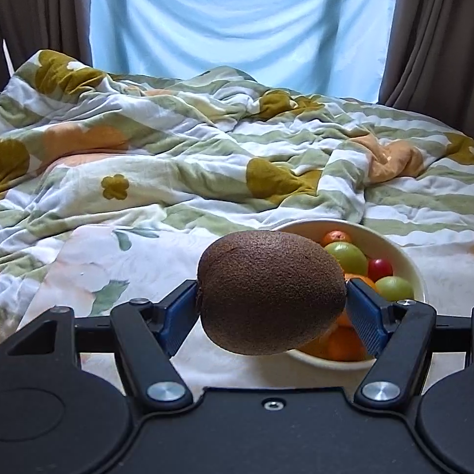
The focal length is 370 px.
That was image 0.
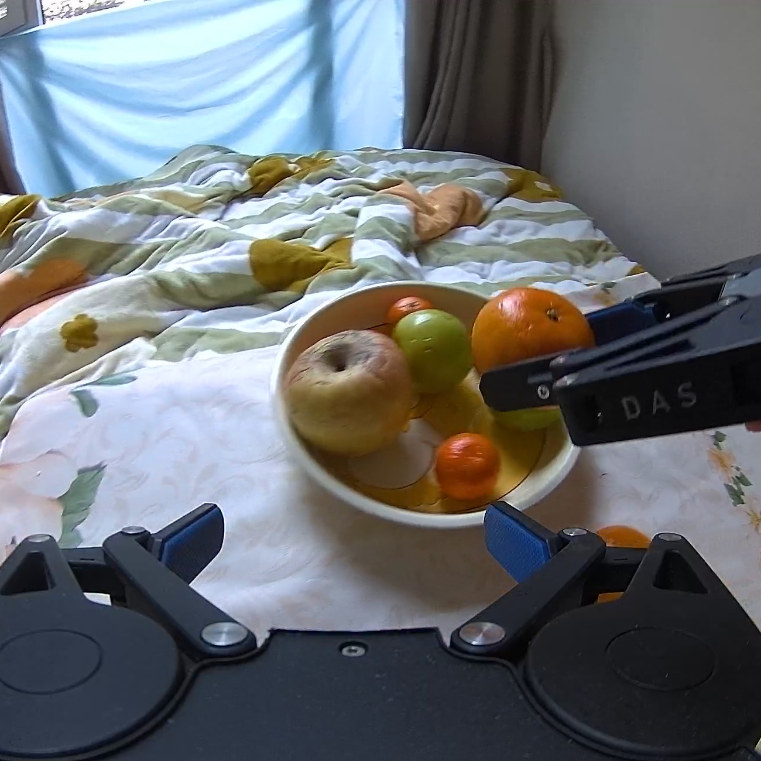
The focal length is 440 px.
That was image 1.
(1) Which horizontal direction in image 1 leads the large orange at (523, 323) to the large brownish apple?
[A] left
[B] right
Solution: A
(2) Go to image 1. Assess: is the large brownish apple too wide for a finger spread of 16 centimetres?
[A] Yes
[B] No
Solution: B
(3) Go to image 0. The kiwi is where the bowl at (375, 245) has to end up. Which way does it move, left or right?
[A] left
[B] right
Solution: A
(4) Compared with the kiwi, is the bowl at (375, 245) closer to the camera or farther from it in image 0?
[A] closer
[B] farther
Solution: B
